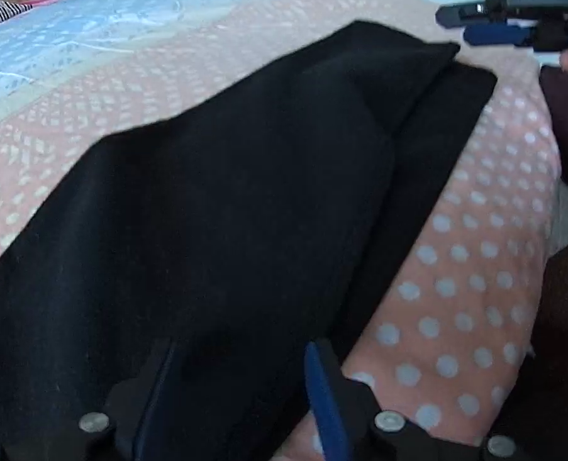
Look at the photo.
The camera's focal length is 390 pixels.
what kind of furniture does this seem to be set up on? It looks like a bed covered with patterned bedding.
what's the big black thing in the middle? It's a folded piece of black fabric, probably a garment such as pants.
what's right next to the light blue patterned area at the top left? A pink area with white patterning is right next to it.
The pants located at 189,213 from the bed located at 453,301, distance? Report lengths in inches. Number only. 5.1
